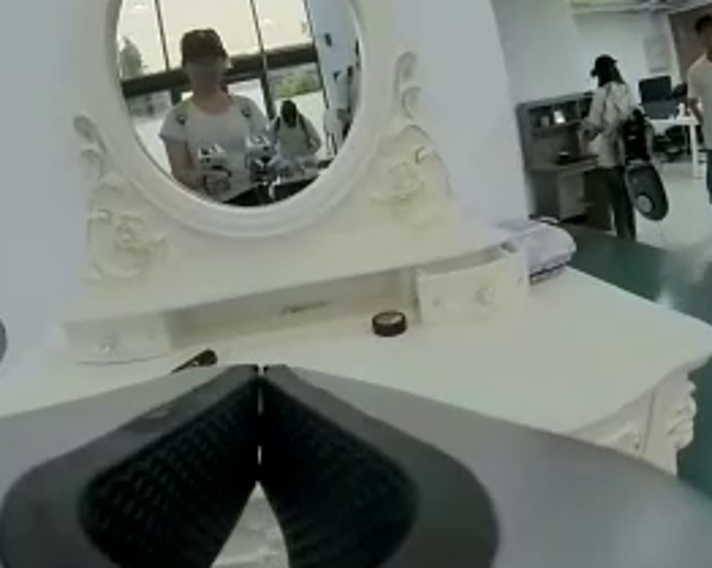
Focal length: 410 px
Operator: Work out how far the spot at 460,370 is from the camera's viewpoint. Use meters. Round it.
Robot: Approximately 0.51 meters.
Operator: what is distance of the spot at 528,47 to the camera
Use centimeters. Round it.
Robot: The camera is 341 centimeters from the spot at 528,47.
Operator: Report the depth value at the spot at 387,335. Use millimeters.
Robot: Depth: 617 millimeters.
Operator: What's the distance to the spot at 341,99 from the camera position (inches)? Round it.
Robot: Depth: 28 inches.
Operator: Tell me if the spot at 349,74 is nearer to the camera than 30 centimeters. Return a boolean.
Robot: False
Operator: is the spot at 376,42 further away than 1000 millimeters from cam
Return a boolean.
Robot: False
